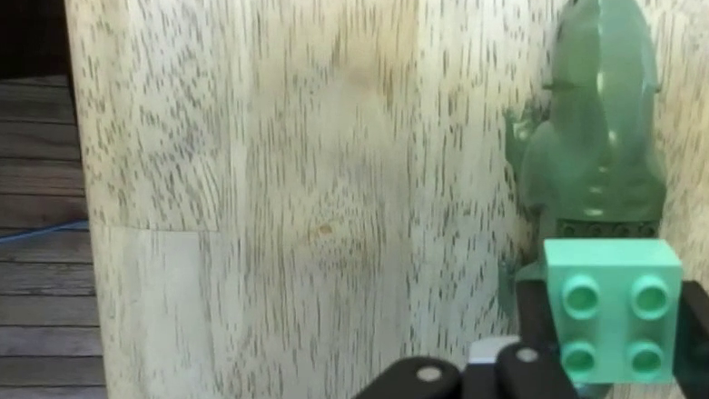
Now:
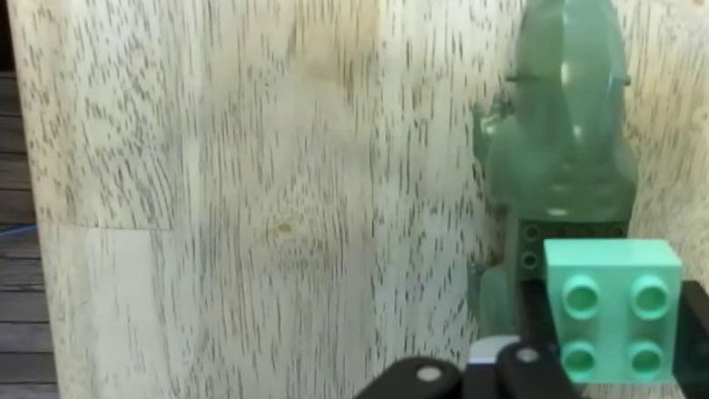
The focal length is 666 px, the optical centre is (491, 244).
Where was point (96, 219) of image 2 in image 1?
[147, 221]
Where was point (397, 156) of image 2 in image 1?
[433, 160]
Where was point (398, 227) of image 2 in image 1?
[433, 228]
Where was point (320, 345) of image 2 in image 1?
[358, 341]
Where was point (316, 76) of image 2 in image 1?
[358, 84]
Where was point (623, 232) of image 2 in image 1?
[654, 231]
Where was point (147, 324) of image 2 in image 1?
[193, 321]
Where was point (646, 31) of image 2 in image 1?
[671, 40]
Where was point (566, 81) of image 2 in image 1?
[602, 88]
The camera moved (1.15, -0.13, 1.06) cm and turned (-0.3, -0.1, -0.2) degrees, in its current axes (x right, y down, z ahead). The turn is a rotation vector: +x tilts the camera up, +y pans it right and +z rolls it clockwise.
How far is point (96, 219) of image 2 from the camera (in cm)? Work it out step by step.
In image 1: (147, 221)
Lens distortion: small
With the camera's turn undone = (147, 221) rotated by (0.3, 0.1, 0.2) degrees = (148, 216)
Shift in x = 148 - 96 = 52 px
Pixels from centre = 148 - 491 = -343 px
Depth = (focal length · move right - pixels from centre · move ahead) / shift = (666 · 1.15 - (-343) · 1.06) / 52 = (765.9 - (-363.58)) / 52 = 1129.48 / 52 = 21.7 cm
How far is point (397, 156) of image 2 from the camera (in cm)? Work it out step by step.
In image 1: (433, 160)
Lens distortion: small
With the camera's turn undone = (433, 160) rotated by (0.3, 0.1, 0.2) degrees = (434, 156)
Shift in x = 434 - 397 = 37 px
Pixels from centre = 434 - 491 = -57 px
Depth = (focal length · move right - pixels from centre · move ahead) / shift = (666 · 1.15 - (-57) · 1.06) / 37 = (765.9 - (-60.42)) / 37 = 826.32 / 37 = 22.3 cm
